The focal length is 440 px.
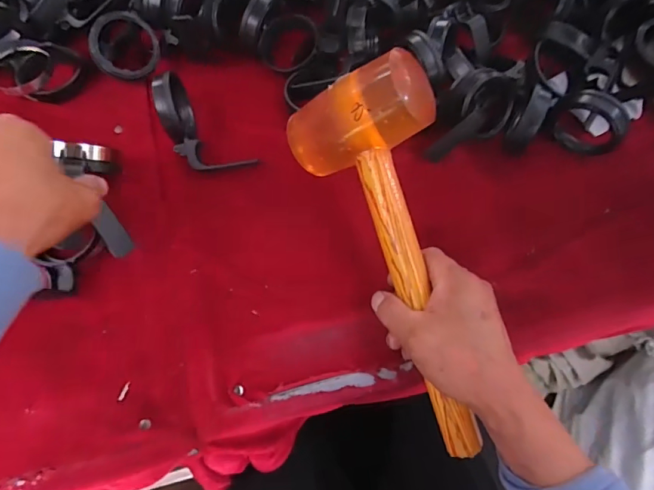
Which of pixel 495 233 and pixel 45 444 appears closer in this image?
pixel 45 444

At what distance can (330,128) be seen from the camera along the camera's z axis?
365 millimetres

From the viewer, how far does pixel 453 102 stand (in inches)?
18.11

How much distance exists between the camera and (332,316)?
396 mm

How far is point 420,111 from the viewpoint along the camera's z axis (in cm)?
35.6

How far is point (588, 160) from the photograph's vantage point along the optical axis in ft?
1.597

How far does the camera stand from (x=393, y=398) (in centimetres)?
37.7

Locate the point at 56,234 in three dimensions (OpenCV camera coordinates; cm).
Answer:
(-17.9, -0.7, 29.4)

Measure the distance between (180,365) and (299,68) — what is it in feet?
1.140

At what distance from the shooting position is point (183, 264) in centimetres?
42.0

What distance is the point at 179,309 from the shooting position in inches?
15.94

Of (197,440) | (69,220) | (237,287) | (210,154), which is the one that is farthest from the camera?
(210,154)

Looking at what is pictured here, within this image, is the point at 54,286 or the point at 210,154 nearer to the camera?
the point at 54,286

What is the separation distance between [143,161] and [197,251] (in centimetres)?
13.3

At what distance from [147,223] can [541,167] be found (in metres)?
0.418

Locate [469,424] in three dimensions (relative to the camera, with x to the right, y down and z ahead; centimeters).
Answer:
(11.5, 14.4, 35.5)

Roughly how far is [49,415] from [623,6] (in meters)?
0.757

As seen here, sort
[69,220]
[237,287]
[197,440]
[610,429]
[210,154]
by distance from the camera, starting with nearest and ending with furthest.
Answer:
[69,220] < [197,440] < [237,287] < [210,154] < [610,429]

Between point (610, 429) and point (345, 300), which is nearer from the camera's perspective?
point (345, 300)

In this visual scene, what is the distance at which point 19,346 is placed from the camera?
378 millimetres

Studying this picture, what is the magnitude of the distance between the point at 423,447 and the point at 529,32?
20.27 inches

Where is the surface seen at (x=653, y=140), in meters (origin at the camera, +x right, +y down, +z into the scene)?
(0.382, -0.122, 0.517)
